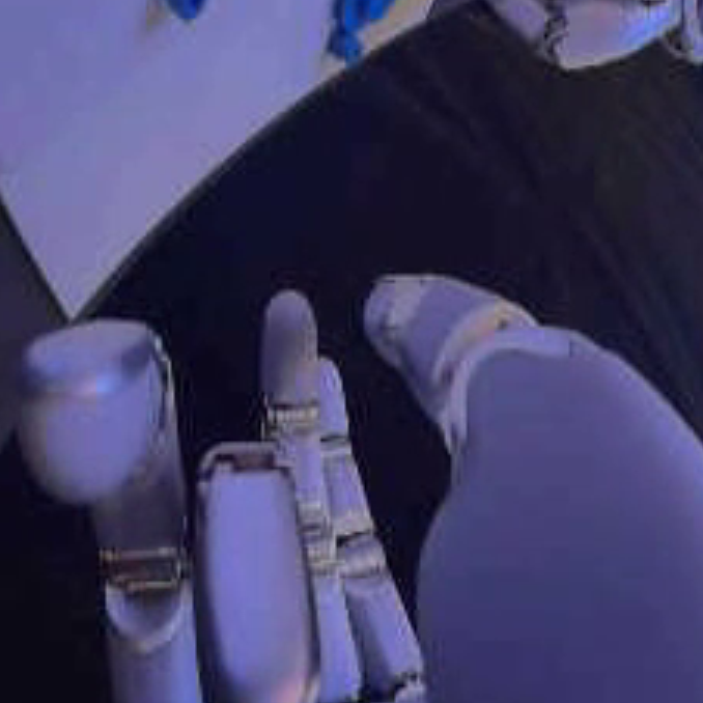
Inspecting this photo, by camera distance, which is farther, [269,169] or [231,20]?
[269,169]

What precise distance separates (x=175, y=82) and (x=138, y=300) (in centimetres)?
10.5

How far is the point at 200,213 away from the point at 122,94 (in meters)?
0.11

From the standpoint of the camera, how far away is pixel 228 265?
0.28 meters

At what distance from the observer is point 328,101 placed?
33.5cm

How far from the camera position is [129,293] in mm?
240

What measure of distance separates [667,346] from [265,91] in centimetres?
116.3

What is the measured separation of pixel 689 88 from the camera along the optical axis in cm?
147.9

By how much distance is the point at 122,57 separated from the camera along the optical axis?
5.83 inches

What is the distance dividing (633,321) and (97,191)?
1.09m

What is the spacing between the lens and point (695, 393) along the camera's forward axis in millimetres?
989

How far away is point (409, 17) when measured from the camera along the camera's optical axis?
1.221 feet

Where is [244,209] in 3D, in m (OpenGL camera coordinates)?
(-0.076, 0.080, -0.288)

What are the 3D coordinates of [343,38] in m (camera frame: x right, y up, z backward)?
(-0.012, 0.179, -0.275)

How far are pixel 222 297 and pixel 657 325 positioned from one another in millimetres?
1135

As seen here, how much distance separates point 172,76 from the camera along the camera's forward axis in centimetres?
18.2

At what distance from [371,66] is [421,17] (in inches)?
3.51

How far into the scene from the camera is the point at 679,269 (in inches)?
41.85

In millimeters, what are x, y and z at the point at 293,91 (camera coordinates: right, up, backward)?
(-46, 154, -294)
